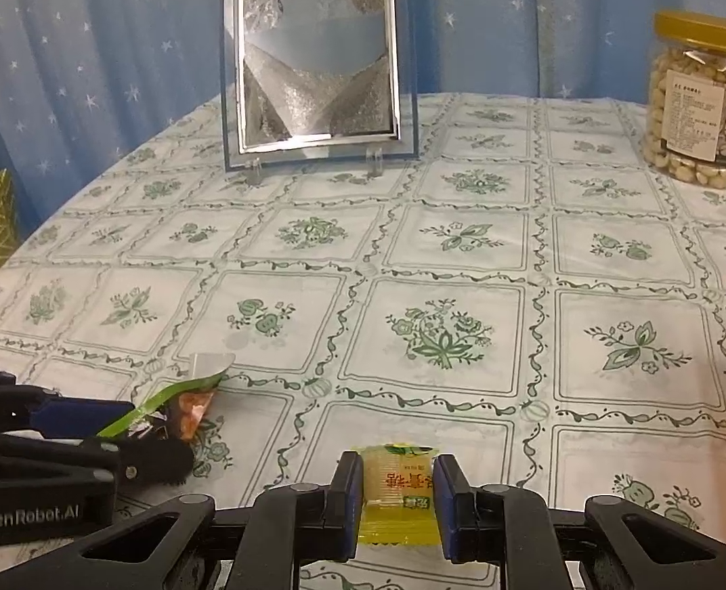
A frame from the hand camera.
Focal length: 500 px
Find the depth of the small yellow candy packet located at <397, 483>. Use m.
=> 0.122 metres
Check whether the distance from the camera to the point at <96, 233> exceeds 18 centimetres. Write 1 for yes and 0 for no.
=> 1
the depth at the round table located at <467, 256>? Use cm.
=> 29.8 centimetres
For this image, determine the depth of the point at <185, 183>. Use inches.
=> 18.4 inches
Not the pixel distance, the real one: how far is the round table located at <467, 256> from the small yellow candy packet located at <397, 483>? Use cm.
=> 19.7 centimetres
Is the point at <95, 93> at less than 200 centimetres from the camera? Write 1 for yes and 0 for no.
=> 1
